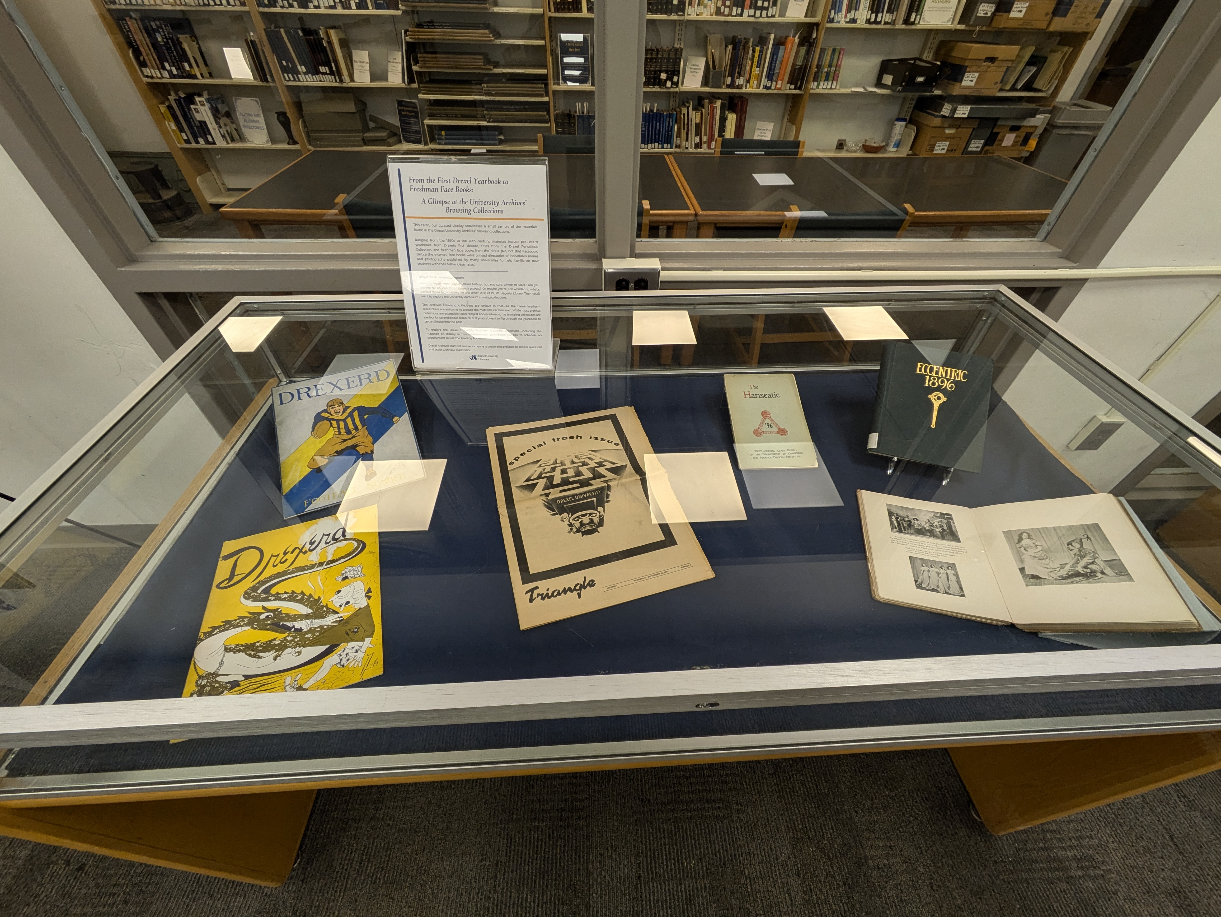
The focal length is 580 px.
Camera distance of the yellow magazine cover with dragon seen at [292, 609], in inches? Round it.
30 in
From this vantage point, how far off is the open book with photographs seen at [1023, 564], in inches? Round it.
32 in
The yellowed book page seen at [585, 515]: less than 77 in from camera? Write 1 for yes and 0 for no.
1
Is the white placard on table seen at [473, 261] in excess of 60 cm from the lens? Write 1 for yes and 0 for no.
1
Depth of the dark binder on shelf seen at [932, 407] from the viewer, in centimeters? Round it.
102 cm
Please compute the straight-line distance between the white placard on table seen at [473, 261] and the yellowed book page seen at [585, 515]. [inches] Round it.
17 in
